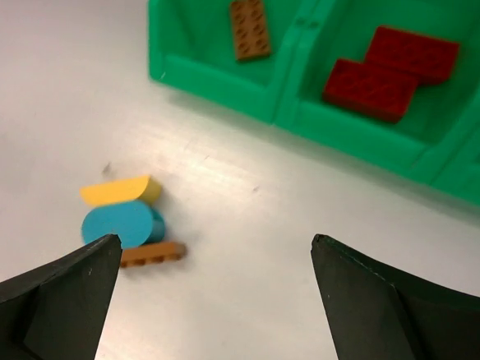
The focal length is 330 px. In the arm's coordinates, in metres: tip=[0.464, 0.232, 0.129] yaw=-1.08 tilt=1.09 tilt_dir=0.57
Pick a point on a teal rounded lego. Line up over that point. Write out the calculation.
Teal rounded lego: pixel (139, 225)
Spot straight below the gripper: (240, 255)
Error right in the image ≈ -0.077 m
Error up in the image ≈ 0.023 m
Image right, in the arm's axes = (cos(yaw), sin(yaw)) = (cos(-1.08), sin(-1.08)) = (0.471, -0.882)
Image up, in the arm's axes = (-sin(yaw), cos(yaw)) = (0.882, 0.471)
Move = error right × image right + error up × image up = -0.077 × (0.471, -0.882) + 0.023 × (0.882, 0.471) = (-0.016, 0.079) m
New position = tip + move = (0.464, 0.232) + (-0.016, 0.079) = (0.448, 0.311) m
Distance to move = √((-0.016)² + 0.079²) = 0.081 m
Lined up before the move (within 0.02 m)? 0.081 ≥ 0.02, so no
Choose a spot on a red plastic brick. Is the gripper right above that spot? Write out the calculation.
Red plastic brick: pixel (424, 57)
Spot straight below the gripper: (240, 255)
Error right in the image ≈ 0.151 m
Error up in the image ≈ 0.149 m
Image right, in the arm's axes = (cos(yaw), sin(yaw)) = (cos(-1.08), sin(-1.08)) = (0.471, -0.882)
Image up, in the arm's axes = (-sin(yaw), cos(yaw)) = (0.882, 0.471)
Move = error right × image right + error up × image up = 0.151 × (0.471, -0.882) + 0.149 × (0.882, 0.471) = (0.203, -0.063) m
New position = tip + move = (0.464, 0.232) + (0.203, -0.063) = (0.667, 0.169) m
Distance to move = √(0.203² + (-0.063)²) = 0.213 m
Lined up (within 0.02 m)? 0.213 ≥ 0.02, so no
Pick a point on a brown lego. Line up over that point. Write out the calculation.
Brown lego: pixel (246, 12)
Spot straight below the gripper: (240, 255)
Error right in the image ≈ 0.013 m
Error up in the image ≈ 0.223 m
Image right, in the arm's axes = (cos(yaw), sin(yaw)) = (cos(-1.08), sin(-1.08)) = (0.471, -0.882)
Image up, in the arm's axes = (-sin(yaw), cos(yaw)) = (0.882, 0.471)
Move = error right × image right + error up × image up = 0.013 × (0.471, -0.882) + 0.223 × (0.882, 0.471) = (0.203, 0.094) m
New position = tip + move = (0.464, 0.232) + (0.203, 0.094) = (0.667, 0.326) m
Distance to move = √(0.203² + 0.094²) = 0.224 m
Lined up before the move (within 0.02 m)? 0.224 ≥ 0.02, so no
